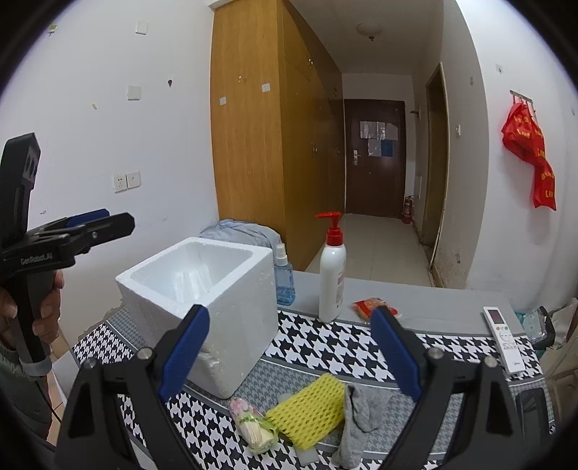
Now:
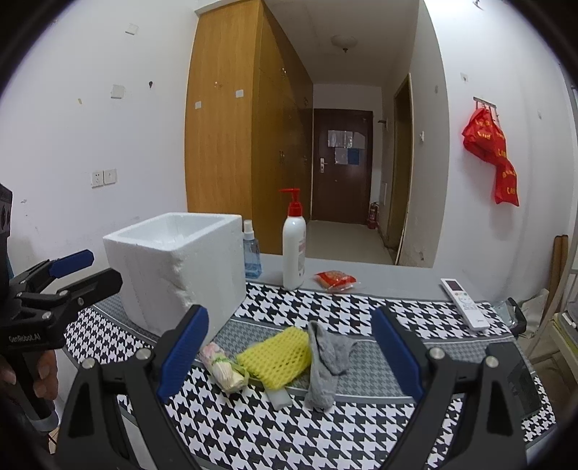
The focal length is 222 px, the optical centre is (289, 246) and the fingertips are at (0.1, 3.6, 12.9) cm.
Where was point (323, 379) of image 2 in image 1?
[353, 439]
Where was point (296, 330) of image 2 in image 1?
[331, 378]
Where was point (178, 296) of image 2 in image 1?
[201, 358]
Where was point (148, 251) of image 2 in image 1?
[164, 311]
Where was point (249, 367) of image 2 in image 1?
[279, 427]
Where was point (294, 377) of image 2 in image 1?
[325, 436]
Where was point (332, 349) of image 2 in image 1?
[366, 410]
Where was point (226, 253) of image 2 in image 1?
[255, 297]
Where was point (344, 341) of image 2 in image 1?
[381, 398]
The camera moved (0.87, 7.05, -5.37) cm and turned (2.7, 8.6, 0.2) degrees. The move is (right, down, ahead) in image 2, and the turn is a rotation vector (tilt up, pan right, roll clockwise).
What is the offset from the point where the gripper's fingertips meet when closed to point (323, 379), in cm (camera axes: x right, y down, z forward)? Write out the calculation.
Match in image 1: (353, 439)
Lens distortion: too large to triangulate
Estimated depth ~ 22.4 cm
Right of the camera ~ 4.0 cm
Down from the camera ~ 15.6 cm
From the fingertips = (right, down, depth) - fingertips = (4.0, 15.6, 22.4) - (0.1, 3.6, 12.9) = (3.9, 12.0, 9.5) cm
Would the fingertips close on that exact spot? no
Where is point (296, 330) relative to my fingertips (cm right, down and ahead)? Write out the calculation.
Match in image 1: (331, 378)
Lens distortion: too large to triangulate
Estimated depth ~ 31.3 cm
Right of the camera ~ 1.1 cm
Down from the camera ~ 12.5 cm
From the fingertips = (right, down, depth) - fingertips = (1.1, 12.5, 31.3) - (0.1, 3.6, 12.9) = (1.0, 8.9, 18.4) cm
Would the fingertips close on that exact spot? no
